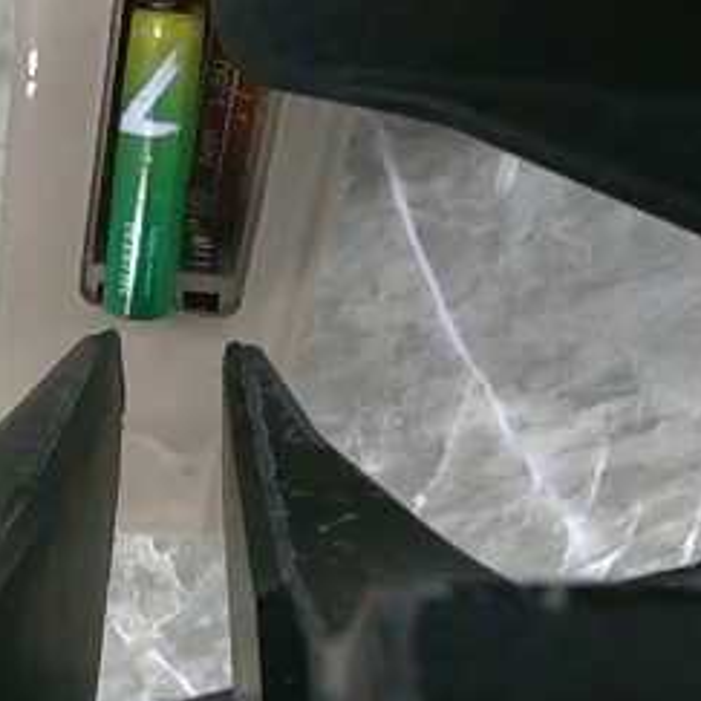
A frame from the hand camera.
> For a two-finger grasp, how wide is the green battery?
Around 10 millimeters, I'd say.
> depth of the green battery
It's about 148 millimeters away.
